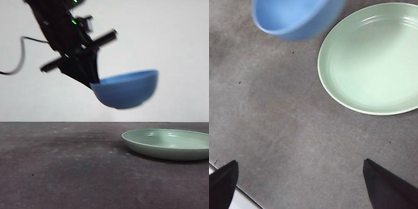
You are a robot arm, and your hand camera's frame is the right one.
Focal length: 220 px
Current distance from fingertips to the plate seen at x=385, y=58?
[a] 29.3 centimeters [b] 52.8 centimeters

a

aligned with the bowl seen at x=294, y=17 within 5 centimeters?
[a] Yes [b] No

b

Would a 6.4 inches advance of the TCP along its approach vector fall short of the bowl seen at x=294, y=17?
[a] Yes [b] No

a

